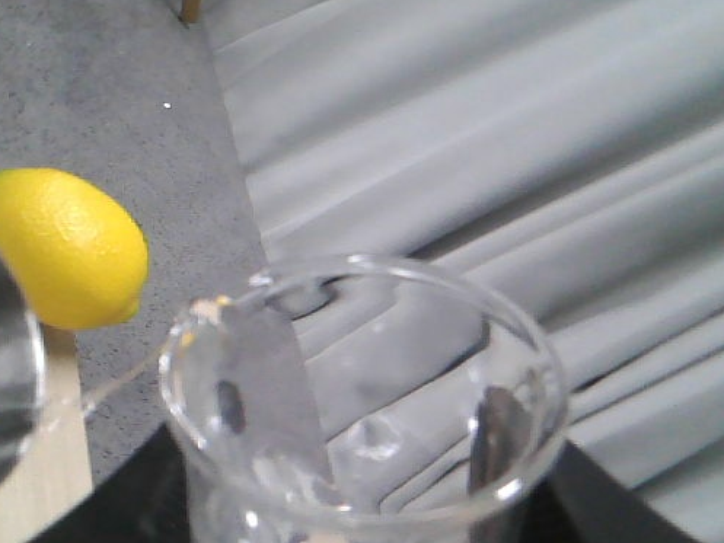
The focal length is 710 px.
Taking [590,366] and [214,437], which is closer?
[214,437]

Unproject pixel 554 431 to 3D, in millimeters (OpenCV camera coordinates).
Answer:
(24, 20, 90)

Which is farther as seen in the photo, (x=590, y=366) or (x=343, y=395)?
(x=590, y=366)

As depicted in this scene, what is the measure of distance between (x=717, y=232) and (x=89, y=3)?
567 mm

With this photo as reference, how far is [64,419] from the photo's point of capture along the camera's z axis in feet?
1.11

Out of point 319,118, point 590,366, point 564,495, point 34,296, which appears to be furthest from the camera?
point 319,118

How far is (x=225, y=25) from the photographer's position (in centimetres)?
87.2

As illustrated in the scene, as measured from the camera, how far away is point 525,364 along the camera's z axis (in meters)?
0.09

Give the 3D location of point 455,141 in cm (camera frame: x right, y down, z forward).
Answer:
(9.0, -12.5, 68.6)

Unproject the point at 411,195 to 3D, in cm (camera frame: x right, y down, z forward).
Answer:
(4.8, -7.4, 68.9)

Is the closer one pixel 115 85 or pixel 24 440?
pixel 24 440

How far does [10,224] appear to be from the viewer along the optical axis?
0.30 meters

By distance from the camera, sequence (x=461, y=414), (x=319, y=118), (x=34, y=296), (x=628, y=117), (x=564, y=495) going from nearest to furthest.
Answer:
(x=564, y=495), (x=461, y=414), (x=34, y=296), (x=628, y=117), (x=319, y=118)

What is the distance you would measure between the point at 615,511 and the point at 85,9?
0.63 metres

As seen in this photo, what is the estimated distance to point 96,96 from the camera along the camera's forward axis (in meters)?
0.55

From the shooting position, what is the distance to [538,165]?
0.65 metres

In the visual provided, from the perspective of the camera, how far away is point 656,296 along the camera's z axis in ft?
1.90

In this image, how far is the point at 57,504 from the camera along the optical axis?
31.3 cm

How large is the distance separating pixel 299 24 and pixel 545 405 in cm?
79.2

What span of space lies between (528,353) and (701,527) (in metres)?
0.51

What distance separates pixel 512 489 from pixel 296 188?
69.9cm

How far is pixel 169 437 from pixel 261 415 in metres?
0.01

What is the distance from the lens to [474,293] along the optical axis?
95mm
